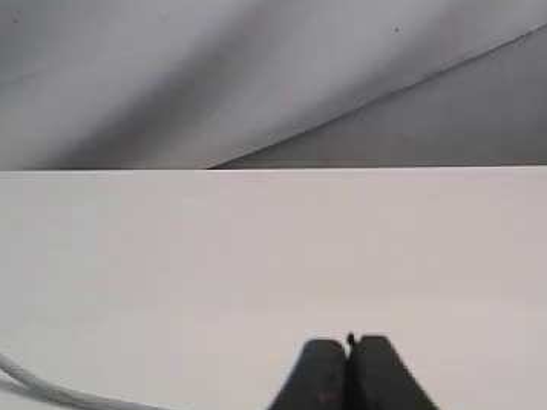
Question: Which is the more distant of point [465, 147] and point [480, 230]?
Answer: point [465, 147]

Question: Which is the more faraway one, point [28, 343] or point [273, 20]?
Answer: point [273, 20]

Question: For this image, determine the depth of point [37, 158]. I need it in inches.
Answer: 35.8

Question: Give me the depth of point [81, 123]. I need it in inches.
Answer: 35.4

